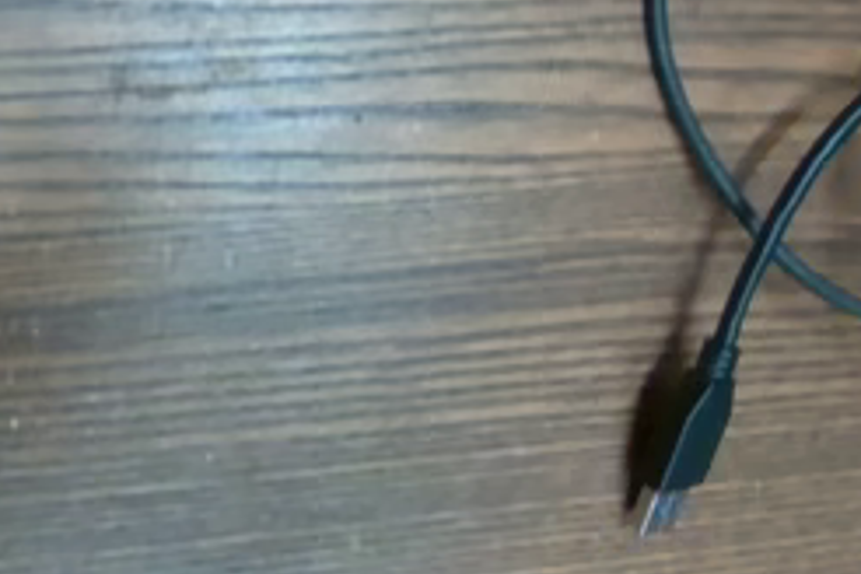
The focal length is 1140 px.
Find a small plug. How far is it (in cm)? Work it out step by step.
Position in the image: (694, 400)
Opposite edges: (654, 535), (712, 340)
Apparent size = √((712 − 654)² + (535 − 340)²) = 203 px
Actual size ≈ 4.9 cm
Distance = focal length × actual size ÷ apparent size = 1140 × 4.9 ÷ 203 = 27.5 cm
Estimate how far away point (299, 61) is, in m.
0.235
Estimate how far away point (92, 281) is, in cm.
23.5
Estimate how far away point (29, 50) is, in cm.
22.4
